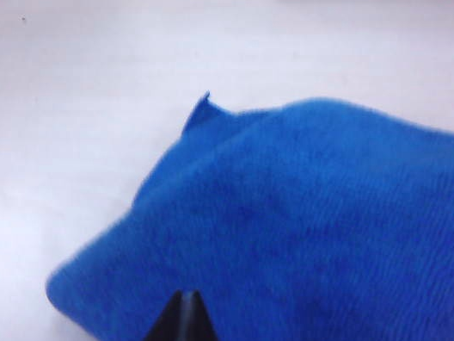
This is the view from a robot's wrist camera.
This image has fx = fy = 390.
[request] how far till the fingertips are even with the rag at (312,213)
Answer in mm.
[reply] Roughly 38 millimetres.
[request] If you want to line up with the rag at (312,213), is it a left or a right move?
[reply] Right.
